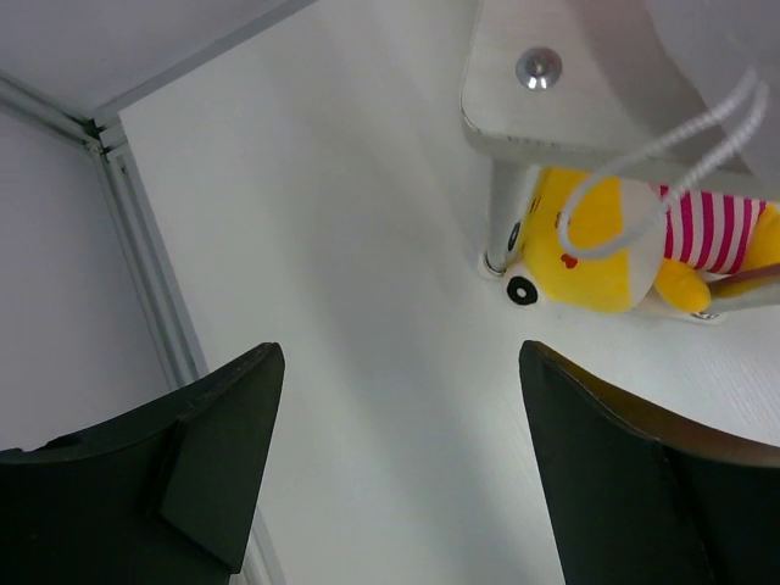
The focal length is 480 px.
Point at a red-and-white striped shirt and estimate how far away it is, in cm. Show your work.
Pixel: (711, 226)
Opposite edges: (666, 222), (749, 239)
Apparent size = √((749 - 666)² + (239 - 222)²) = 85 px
Actual size ≈ 5.3 cm
Depth = focal length · actual size / apparent size = 480 · 5.3 / 85 = 29.9 cm
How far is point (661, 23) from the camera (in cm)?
12.0
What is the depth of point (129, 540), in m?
0.069
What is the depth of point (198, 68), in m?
0.550
